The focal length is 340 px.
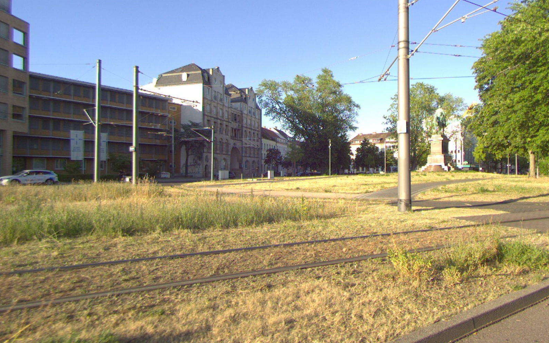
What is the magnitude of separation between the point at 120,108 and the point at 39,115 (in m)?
13.2

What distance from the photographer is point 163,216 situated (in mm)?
9092

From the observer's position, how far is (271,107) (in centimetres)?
6768

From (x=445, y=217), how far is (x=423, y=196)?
25.0ft

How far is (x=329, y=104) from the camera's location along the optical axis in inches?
2749

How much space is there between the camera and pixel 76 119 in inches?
2384

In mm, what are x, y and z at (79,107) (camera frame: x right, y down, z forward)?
(-34179, -10742, 60729)

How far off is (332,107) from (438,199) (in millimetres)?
57259

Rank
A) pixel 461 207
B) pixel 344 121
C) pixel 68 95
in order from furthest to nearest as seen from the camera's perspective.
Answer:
pixel 344 121 → pixel 68 95 → pixel 461 207

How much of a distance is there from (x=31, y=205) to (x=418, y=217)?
32.9 feet

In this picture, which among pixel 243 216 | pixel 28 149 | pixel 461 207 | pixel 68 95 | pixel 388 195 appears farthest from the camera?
pixel 68 95

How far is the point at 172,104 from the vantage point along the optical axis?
76.8m

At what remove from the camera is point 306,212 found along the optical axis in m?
10.2

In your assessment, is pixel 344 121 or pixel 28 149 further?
pixel 344 121

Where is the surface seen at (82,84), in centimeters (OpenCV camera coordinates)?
(-3381, -1487, 6114)

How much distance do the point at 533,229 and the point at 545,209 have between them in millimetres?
5375

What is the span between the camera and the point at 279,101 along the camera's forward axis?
67.4 metres

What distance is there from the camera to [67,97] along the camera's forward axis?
5882cm

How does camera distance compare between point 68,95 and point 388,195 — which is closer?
point 388,195

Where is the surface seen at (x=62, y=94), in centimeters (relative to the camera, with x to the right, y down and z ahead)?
(-3593, -1257, 5883)

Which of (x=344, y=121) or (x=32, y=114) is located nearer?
(x=32, y=114)

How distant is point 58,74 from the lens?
58292 millimetres

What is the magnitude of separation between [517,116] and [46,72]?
65.3 metres
